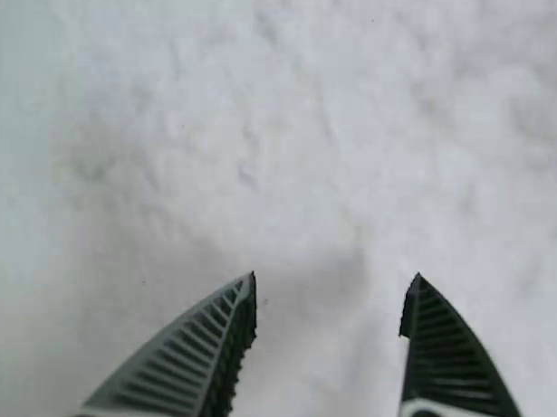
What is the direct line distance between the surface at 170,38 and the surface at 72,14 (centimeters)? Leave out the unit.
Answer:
4.2
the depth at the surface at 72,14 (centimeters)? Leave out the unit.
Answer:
15.3
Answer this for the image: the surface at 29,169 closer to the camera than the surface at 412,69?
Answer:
No
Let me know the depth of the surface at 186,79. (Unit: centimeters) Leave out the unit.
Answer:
14.5
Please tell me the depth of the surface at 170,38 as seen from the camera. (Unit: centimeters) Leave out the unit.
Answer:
14.5
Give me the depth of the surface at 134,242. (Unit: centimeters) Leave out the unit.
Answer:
15.3
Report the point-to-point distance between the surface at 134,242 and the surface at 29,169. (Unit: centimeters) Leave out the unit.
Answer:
5.3
